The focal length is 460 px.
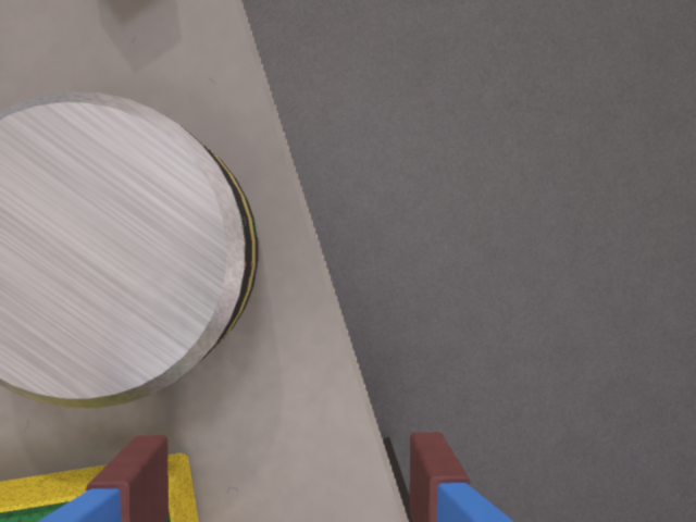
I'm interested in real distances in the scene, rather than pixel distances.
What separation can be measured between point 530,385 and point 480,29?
822mm

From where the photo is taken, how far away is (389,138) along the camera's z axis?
1.044 metres

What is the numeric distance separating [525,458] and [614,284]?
458 millimetres

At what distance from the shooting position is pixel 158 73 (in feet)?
0.504

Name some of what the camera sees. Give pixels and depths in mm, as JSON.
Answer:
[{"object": "can", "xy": [113, 250], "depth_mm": 121}]

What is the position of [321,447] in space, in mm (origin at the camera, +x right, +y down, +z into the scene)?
(-9, 65, 161)

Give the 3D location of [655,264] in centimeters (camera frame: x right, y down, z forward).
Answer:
(72.0, 0.9, 108.6)

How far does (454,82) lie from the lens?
1.046m

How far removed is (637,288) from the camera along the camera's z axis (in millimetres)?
1086

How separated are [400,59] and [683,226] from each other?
76.6 centimetres

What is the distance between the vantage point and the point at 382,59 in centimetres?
103.6

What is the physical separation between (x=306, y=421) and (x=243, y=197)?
79mm

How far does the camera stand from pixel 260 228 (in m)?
0.157

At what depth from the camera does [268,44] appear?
3.354 ft

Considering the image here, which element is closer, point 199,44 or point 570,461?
point 199,44

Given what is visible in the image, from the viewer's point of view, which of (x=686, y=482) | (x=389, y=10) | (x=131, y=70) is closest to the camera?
(x=131, y=70)

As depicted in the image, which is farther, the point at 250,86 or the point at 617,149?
the point at 617,149

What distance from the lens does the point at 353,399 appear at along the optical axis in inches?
6.33
